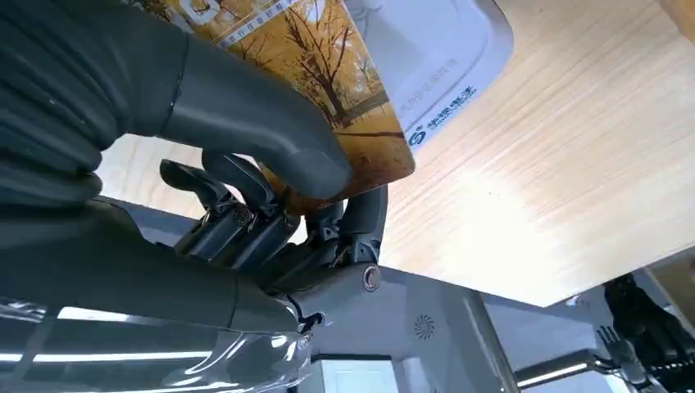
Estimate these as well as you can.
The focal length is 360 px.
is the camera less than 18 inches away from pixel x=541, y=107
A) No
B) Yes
B
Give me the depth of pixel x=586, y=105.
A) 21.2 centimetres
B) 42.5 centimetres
A
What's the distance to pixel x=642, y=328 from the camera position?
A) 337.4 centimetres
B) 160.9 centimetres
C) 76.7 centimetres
B
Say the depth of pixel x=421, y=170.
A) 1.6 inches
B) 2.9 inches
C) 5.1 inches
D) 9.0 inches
D
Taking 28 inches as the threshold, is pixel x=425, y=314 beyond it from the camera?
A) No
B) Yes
B
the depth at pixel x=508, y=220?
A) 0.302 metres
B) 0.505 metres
A
